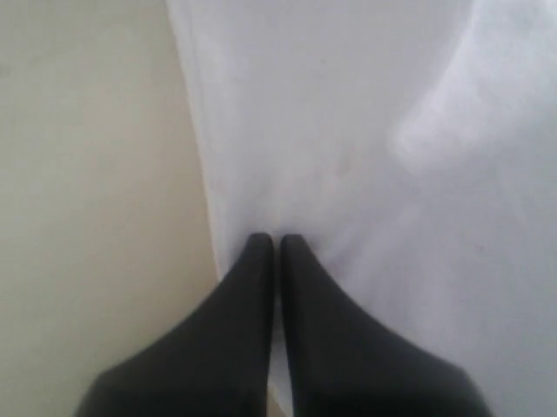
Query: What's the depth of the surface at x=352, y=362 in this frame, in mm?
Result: 66 millimetres
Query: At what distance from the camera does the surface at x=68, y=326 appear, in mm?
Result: 116 millimetres
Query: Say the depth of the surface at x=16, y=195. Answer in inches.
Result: 4.6 inches
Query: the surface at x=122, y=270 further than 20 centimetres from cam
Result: no
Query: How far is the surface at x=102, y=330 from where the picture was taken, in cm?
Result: 11.7 centimetres
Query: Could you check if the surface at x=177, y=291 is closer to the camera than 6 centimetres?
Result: no
